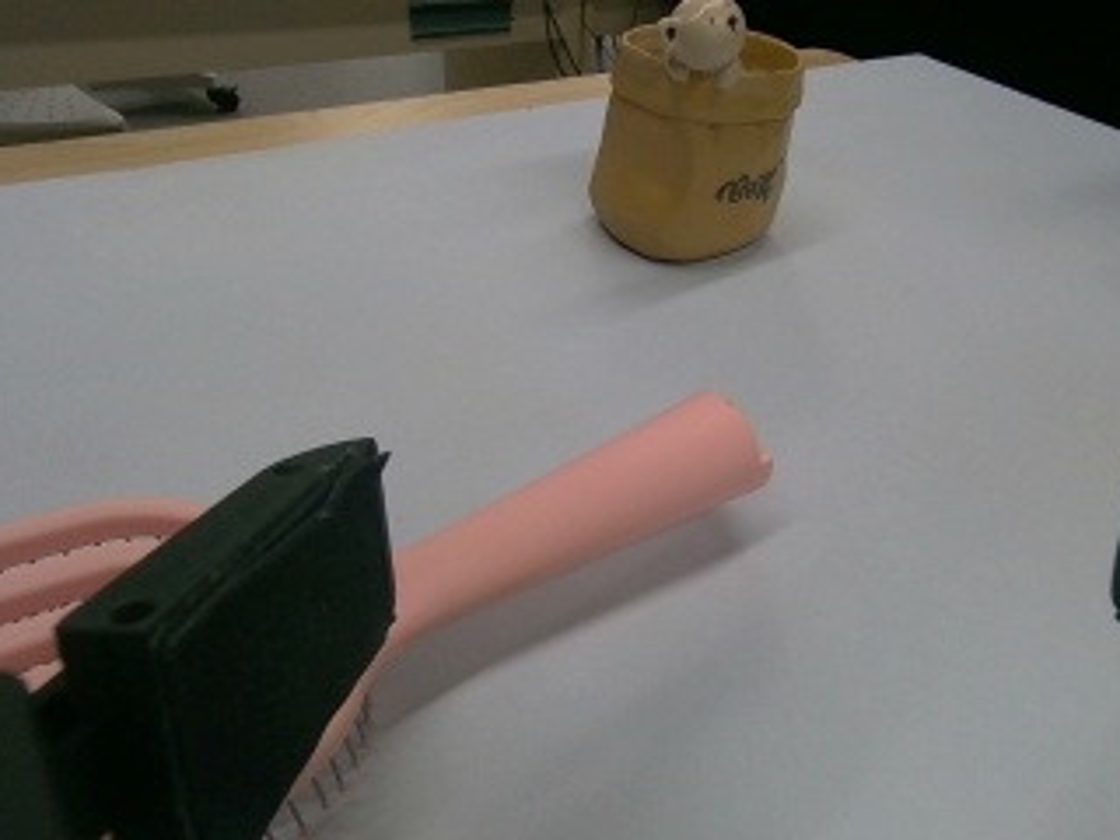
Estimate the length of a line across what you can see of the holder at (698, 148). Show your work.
Physical size ≈ 7.4 cm
Opposite edges: (606, 112), (784, 149)
Apparent size = sqrt((784 - 606)^2 + (149 - 112)^2) = 182 px
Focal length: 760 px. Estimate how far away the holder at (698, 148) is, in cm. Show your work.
Distance = focal length * physical size / apparent size = 760 * 7.4 / 182 = 30.9 cm
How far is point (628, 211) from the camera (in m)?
0.311
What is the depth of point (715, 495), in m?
0.192
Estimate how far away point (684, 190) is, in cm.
29.9
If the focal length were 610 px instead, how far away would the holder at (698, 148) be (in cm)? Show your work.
Distance = focal length * physical size / apparent size = 610 * 7.4 / 182 = 24.8 cm
